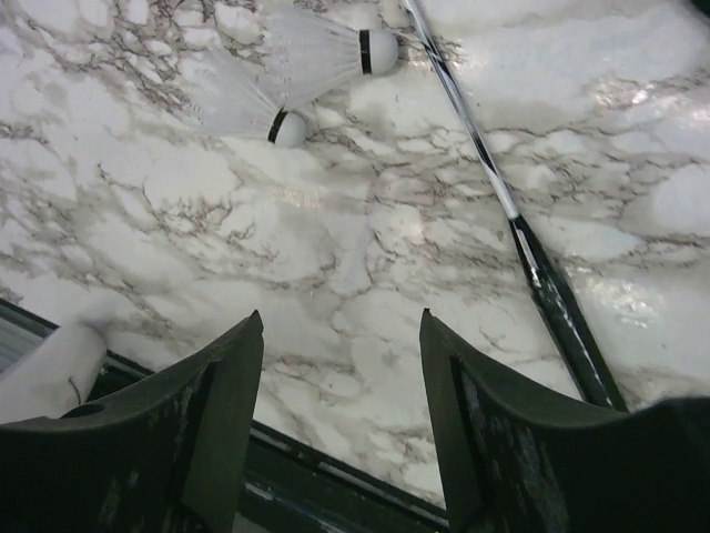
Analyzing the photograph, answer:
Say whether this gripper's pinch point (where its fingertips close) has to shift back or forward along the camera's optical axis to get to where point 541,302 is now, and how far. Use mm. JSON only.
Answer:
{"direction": "forward", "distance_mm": 145}

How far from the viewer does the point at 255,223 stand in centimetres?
37.3

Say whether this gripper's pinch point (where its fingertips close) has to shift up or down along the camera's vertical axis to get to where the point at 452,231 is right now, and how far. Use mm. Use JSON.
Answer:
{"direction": "up", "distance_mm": 47}

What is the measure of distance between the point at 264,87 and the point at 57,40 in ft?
0.68

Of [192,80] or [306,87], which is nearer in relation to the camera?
[306,87]

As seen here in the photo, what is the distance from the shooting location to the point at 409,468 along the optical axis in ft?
1.36

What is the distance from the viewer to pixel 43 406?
0.39m

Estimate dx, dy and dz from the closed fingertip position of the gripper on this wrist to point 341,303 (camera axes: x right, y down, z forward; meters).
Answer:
(-0.008, 0.010, 0.224)

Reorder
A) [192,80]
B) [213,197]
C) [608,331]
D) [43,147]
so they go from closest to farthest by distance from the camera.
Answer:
[608,331]
[192,80]
[213,197]
[43,147]

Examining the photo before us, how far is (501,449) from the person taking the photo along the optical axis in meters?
0.07

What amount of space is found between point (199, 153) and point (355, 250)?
0.16 m

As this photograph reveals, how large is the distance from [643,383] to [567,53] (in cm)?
23.2

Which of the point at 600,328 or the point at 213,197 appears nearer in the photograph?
the point at 600,328

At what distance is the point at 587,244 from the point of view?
0.29 m

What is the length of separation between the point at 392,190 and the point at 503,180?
0.08 meters

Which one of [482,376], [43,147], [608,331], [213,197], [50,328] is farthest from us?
[50,328]

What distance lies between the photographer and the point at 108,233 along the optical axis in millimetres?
438

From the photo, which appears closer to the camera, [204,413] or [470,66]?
[204,413]

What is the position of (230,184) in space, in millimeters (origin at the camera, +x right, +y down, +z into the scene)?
(-108, -71, 368)

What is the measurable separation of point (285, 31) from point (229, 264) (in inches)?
7.87

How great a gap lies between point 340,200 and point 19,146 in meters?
0.35

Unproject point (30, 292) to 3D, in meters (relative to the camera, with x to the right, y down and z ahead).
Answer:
(-0.395, 0.029, 0.519)

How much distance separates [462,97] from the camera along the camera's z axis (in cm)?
28.3

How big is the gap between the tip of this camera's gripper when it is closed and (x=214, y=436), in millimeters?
60

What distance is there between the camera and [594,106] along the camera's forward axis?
26.0 cm

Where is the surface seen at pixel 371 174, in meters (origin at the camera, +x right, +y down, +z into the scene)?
(0.010, -0.069, 0.323)

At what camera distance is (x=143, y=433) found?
2.62 inches
